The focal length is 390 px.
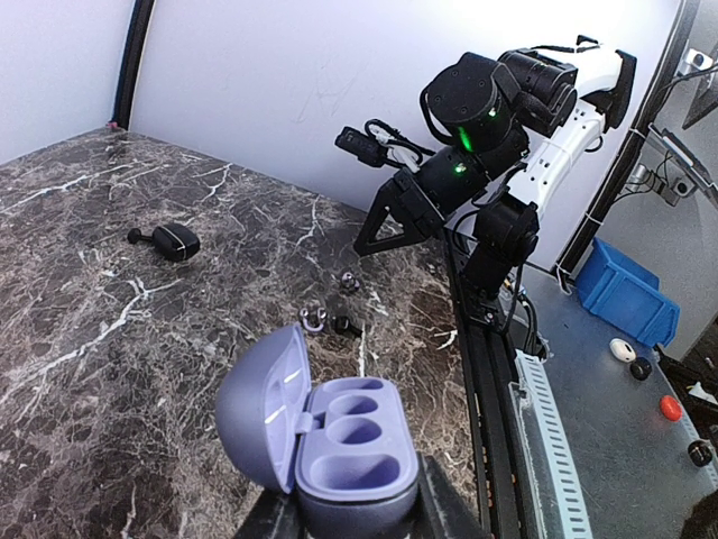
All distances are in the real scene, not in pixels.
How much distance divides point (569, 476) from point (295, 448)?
357mm

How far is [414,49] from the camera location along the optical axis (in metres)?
0.595

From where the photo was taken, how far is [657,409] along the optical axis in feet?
1.465

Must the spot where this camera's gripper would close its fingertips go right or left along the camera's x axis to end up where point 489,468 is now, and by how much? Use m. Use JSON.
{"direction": "right", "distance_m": 0.121}

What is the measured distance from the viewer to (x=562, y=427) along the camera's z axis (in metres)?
0.359

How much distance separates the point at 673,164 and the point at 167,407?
1.043m

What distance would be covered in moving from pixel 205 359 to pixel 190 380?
2.6cm

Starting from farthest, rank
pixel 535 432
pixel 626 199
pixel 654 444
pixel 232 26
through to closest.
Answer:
pixel 626 199 → pixel 232 26 → pixel 654 444 → pixel 535 432

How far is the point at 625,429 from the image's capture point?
0.385 m

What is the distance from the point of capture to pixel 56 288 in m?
0.285

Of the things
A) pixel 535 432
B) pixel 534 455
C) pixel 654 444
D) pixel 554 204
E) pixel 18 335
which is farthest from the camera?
pixel 554 204

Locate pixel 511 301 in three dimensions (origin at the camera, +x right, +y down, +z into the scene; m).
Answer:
(0.252, 0.047, 0.566)

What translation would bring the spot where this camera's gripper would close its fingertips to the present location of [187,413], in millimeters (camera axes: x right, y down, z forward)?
(-118, 48, 155)

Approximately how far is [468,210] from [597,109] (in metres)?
0.326

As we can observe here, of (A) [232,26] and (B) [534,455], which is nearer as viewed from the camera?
(B) [534,455]

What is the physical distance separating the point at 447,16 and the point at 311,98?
0.956ft

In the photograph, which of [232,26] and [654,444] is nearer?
[654,444]

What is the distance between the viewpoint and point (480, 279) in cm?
52.9

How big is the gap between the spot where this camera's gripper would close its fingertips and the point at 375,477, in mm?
20

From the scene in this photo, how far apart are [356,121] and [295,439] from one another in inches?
26.43

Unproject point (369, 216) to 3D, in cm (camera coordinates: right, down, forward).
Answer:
(2.0, -5.5, 38.3)

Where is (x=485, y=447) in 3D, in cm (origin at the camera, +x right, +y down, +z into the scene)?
(12.5, 16.3, 31.6)

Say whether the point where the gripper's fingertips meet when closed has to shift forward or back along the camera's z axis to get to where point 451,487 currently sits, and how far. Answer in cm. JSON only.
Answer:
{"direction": "back", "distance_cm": 1.9}

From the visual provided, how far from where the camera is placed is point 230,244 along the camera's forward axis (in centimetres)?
44.5

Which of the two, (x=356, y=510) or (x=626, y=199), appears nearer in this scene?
(x=356, y=510)

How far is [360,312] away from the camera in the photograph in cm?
42.3

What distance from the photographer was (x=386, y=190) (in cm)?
36.0
